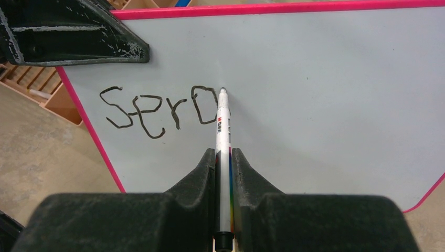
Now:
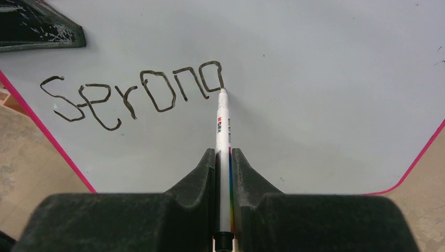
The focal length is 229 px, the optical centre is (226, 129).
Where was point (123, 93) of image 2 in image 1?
[172, 105]
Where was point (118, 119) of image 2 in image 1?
[163, 128]
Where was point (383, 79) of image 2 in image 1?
[413, 105]
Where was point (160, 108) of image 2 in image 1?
[203, 120]
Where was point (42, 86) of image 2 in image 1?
[101, 95]
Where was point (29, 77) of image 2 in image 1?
[92, 87]
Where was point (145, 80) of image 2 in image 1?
[195, 94]
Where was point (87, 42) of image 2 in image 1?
[151, 59]
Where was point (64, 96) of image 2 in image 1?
[119, 105]
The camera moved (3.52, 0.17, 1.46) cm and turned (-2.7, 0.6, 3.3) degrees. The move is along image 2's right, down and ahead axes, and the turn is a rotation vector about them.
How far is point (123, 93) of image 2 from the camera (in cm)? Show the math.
In image 1: (172, 105)
Lens distortion: small
With the camera's turn undone = (172, 105) rotated by (2.7, -0.6, -3.3) degrees = (168, 97)
Parallax in x = 168 - 123 = 45 px
Pixels from centre = 168 - 226 = -58 px
Depth = (focal length * move right - pixels from centre * move ahead) / parallax = (229 * 3.52 - (-58) * 1.46) / 45 = (806.08 - (-84.68)) / 45 = 890.76 / 45 = 19.8 cm
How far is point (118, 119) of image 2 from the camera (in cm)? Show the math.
In image 1: (163, 128)
Lens distortion: small
With the camera's turn undone = (163, 128) rotated by (2.7, -0.6, -3.3) degrees = (160, 121)
Parallax in x = 160 - 118 = 42 px
Pixels from centre = 160 - 226 = -66 px
Depth = (focal length * move right - pixels from centre * move ahead) / parallax = (229 * 3.52 - (-66) * 1.46) / 42 = (806.08 - (-96.36)) / 42 = 902.44 / 42 = 21.5 cm
